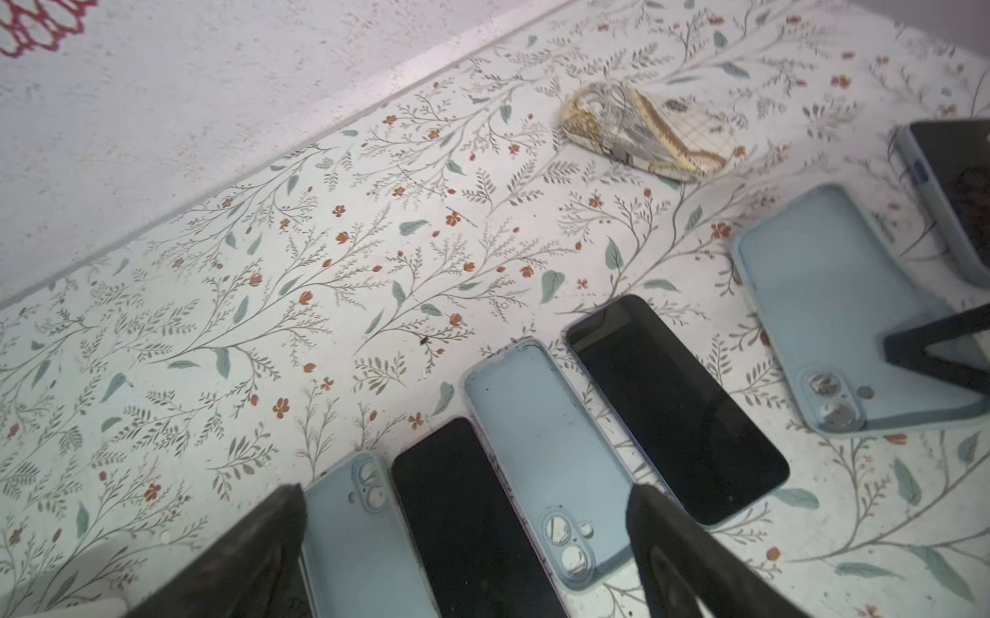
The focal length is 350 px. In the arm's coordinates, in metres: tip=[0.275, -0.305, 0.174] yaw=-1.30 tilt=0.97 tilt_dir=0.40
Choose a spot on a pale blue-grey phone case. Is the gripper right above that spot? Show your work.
Pale blue-grey phone case: pixel (833, 292)
Going straight down, the gripper lands at: (516, 502)
Gap right in the picture ≈ 0.238 m
Gap up in the picture ≈ 0.124 m
Picture right, in the arm's axes = (cos(yaw), sin(yaw)) = (cos(-1.30), sin(-1.30)) = (0.267, -0.964)
Picture up, in the arm's axes = (-sin(yaw), cos(yaw)) = (0.964, 0.267)
Move = gap right × picture right + gap up × picture up = 0.238 × (0.267, -0.964) + 0.124 × (0.964, 0.267) = (0.183, -0.196) m
Goal = tip + move = (0.275, -0.305) + (0.183, -0.196) = (0.458, -0.501) m
Length of the move = √(0.183² + (-0.196)²) = 0.268 m
Lined up (within 0.02 m)? 0.268 ≥ 0.02, so no
